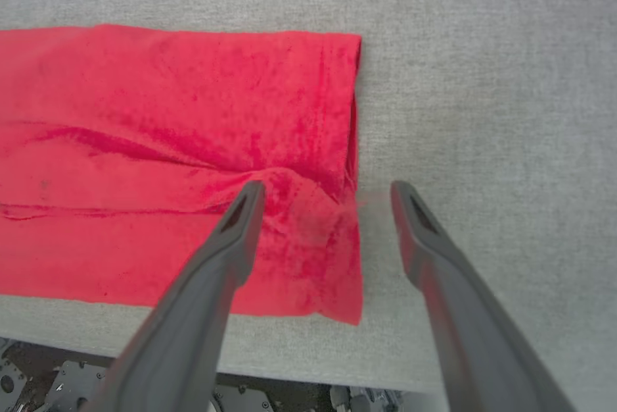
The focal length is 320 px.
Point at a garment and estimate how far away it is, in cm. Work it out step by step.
Location: (105, 126)
Endpoints: (128, 303), (139, 28)
Size in the image = √((139 - 128)² + (303 - 28)²) = 275 px
Actual size ≈ 13.6 cm
Depth = focal length · actual size / size in the image = 320 · 13.6 / 275 = 15.8 cm
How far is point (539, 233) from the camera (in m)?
0.145
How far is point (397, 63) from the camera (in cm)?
14.8
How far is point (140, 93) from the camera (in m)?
0.147
